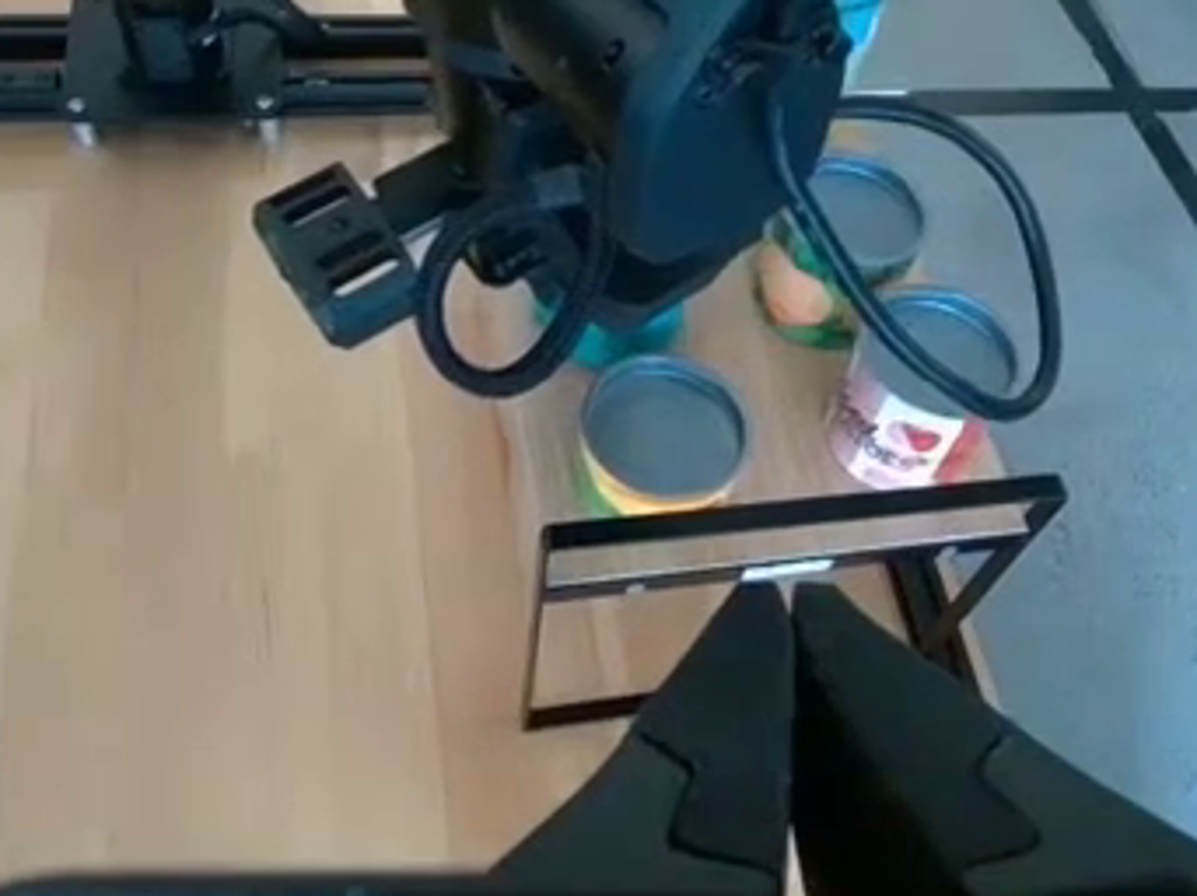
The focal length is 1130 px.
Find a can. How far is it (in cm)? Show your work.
Location: (663, 414)
Opposite edges: (582, 437), (747, 437)
Apparent size = 747 - 582 = 165 px
Physical size ~ 6.2 cm
Depth = focal length * physical size / apparent size = 1130 * 6.2 / 165 = 42.5 cm
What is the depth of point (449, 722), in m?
0.527
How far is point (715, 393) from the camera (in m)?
0.429
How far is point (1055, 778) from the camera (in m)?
0.066
